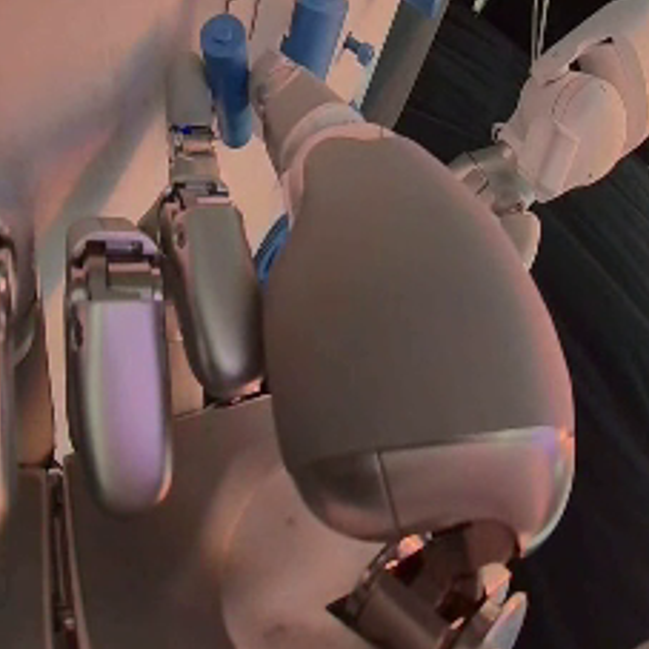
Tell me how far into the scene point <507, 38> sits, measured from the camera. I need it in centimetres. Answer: 173.7 centimetres
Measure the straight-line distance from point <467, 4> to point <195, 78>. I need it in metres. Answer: 2.230 metres
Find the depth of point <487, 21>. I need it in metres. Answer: 1.728 metres
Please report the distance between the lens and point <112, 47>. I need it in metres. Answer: 0.086 metres
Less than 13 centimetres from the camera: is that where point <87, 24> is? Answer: yep
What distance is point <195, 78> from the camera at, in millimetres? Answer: 106 millimetres
